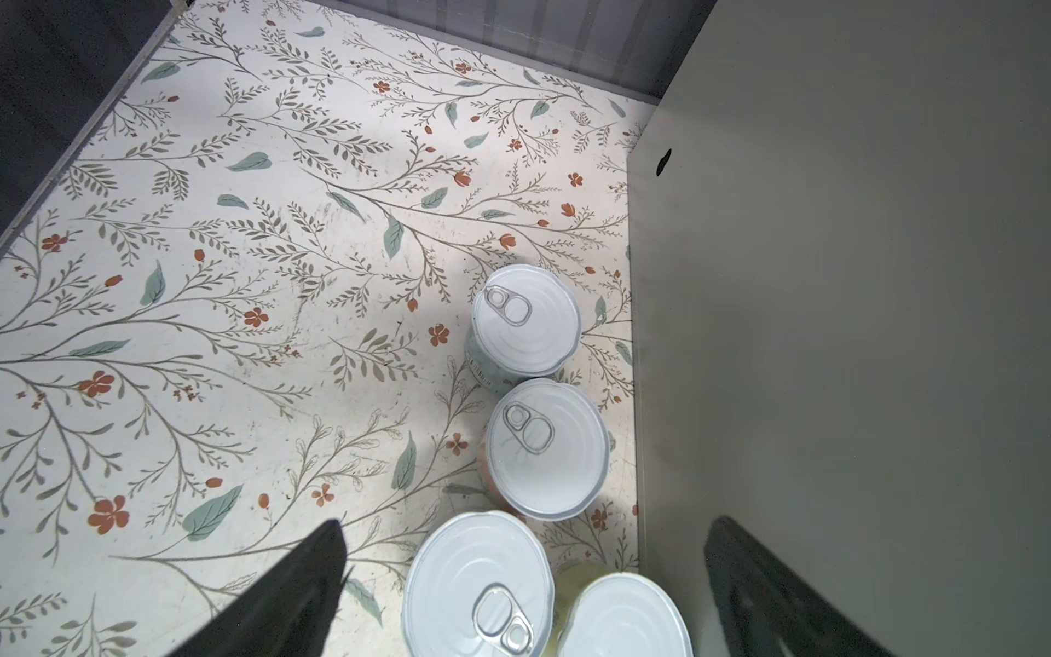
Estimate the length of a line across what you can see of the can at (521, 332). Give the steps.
Physical span ≈ 7.3 cm
Endpoints: (496, 271), (540, 377)
Apparent span = √((540 - 496)² + (377 - 271)²) = 115 px
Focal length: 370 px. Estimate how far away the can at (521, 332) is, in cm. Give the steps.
Depth = focal length × physical span / apparent span = 370 × 7.3 / 115 = 23.5 cm
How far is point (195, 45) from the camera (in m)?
0.337
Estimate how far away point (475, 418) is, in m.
0.271
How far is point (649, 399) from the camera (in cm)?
28.1
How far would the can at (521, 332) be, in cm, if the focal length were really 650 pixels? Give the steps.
Depth = focal length × physical span / apparent span = 650 × 7.3 / 115 = 41.3 cm
